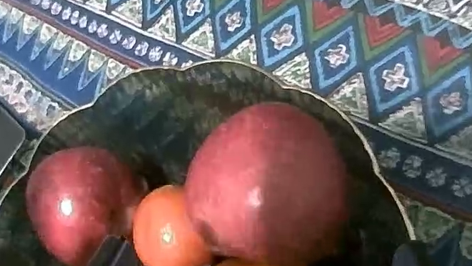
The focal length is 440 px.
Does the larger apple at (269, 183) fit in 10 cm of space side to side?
Yes.
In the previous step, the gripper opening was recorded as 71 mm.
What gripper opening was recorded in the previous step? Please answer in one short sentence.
The recorded gripper opening was 71 mm.
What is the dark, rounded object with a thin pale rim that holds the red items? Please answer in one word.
Bowl
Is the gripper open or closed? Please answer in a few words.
The gripper is open.
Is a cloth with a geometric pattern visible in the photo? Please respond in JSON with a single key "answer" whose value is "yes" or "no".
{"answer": "yes"}
